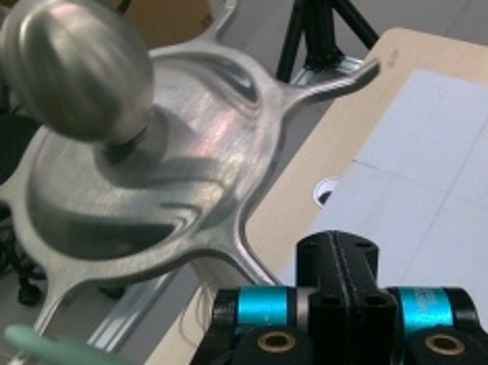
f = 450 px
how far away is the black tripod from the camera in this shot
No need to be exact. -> Around 56 inches
